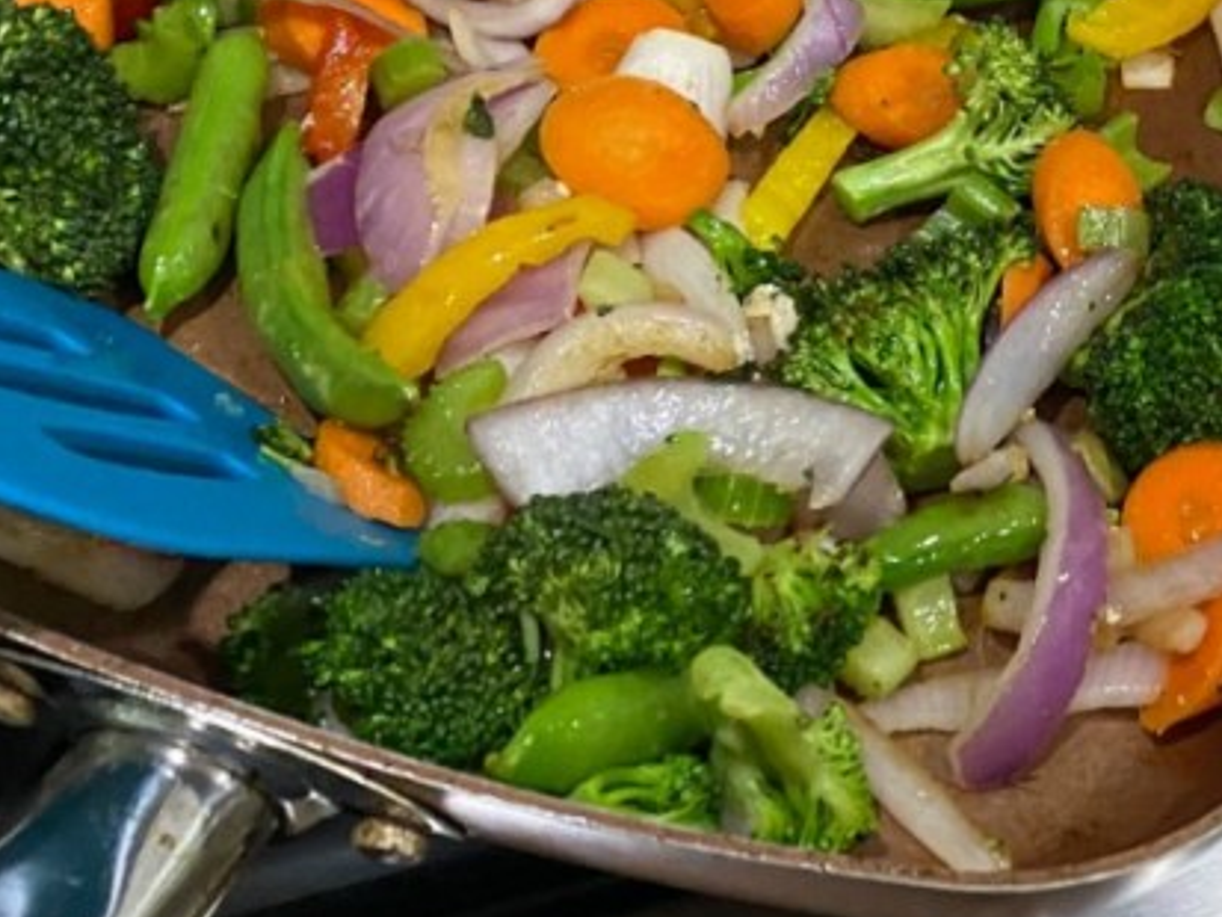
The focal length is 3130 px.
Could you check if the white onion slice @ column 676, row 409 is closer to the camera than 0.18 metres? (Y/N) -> N
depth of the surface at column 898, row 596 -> Estimated at 0.424 metres.
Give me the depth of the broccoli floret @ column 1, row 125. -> It's roughly 0.434 metres from the lens.
